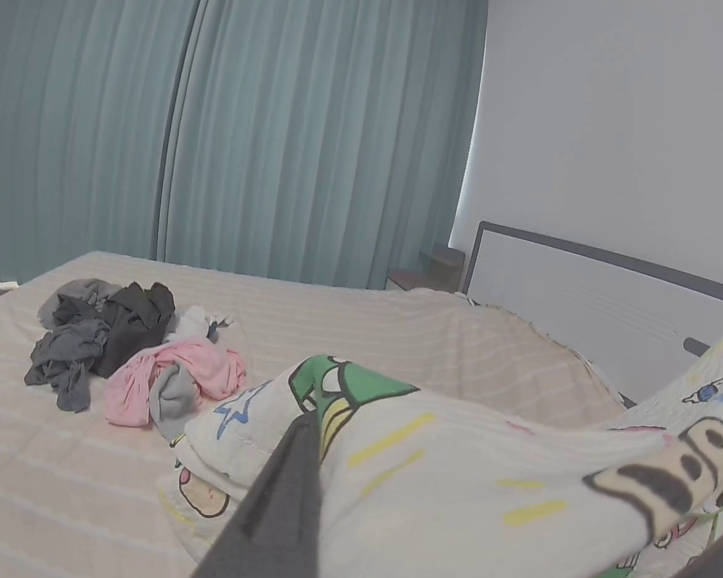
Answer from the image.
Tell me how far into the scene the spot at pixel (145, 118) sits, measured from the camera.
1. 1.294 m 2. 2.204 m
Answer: 1. 1.294 m
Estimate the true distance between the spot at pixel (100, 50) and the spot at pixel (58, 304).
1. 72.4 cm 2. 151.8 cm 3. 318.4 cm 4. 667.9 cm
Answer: 2. 151.8 cm
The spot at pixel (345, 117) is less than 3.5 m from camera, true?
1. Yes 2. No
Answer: 1. Yes
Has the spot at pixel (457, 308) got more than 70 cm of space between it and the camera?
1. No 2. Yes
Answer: 2. Yes
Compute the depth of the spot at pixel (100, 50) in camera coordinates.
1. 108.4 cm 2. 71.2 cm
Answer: 1. 108.4 cm
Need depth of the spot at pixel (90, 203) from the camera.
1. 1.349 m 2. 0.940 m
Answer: 1. 1.349 m
